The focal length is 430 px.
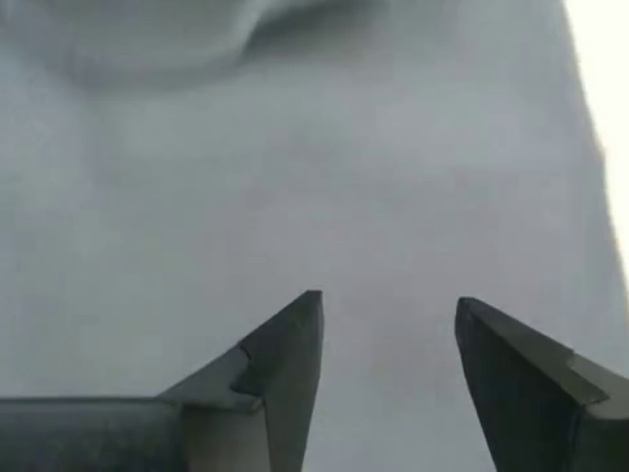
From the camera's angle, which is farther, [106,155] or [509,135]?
[509,135]

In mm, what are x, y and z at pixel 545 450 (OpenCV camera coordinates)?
(37, 34, 63)

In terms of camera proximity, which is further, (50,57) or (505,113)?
(505,113)

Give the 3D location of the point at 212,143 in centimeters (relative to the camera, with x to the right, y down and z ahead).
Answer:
(-3.4, -3.1, 14.7)

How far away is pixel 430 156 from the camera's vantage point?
0.16 meters

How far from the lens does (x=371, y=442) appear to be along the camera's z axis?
14.9cm

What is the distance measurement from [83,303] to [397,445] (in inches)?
4.58

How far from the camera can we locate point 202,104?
0.484 feet

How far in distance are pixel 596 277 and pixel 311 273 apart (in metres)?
0.13

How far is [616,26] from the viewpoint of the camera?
0.19m

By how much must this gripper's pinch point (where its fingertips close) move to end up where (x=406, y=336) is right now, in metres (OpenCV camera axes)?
(0.014, 0.018, 0.048)

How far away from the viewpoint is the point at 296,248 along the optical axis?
150mm

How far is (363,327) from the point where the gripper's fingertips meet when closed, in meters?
0.05

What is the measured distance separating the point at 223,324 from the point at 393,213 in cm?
7.3

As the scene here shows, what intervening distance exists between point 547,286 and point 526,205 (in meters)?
0.04

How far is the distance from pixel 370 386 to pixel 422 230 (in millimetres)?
61

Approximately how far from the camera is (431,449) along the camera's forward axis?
153mm

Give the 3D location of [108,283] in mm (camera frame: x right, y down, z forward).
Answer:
(-64, 15, 138)

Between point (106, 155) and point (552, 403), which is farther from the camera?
point (106, 155)

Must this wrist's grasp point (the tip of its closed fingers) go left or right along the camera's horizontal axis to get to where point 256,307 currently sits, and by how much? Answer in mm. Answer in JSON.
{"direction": "left", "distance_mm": 40}

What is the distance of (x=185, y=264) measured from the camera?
0.14 meters

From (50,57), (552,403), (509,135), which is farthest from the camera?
(509,135)

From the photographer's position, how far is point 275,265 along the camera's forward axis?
148mm

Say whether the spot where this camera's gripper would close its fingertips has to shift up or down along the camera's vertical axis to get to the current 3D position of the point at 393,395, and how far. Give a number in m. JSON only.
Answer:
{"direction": "down", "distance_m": 0.039}

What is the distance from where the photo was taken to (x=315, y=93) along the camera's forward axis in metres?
0.16

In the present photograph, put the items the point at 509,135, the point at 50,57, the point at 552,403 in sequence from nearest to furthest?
the point at 552,403, the point at 50,57, the point at 509,135

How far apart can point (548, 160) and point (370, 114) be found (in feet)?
0.27
